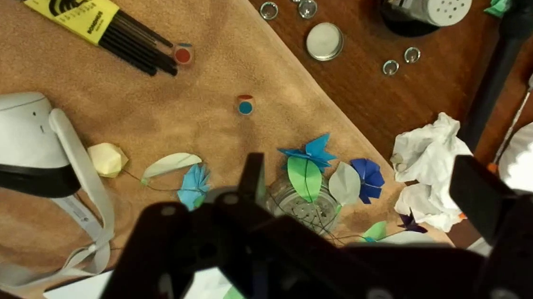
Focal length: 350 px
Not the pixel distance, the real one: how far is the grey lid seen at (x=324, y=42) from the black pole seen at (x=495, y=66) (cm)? 21.1
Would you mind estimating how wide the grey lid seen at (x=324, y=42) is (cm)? 4.5
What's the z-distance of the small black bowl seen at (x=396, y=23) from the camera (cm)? 38.3
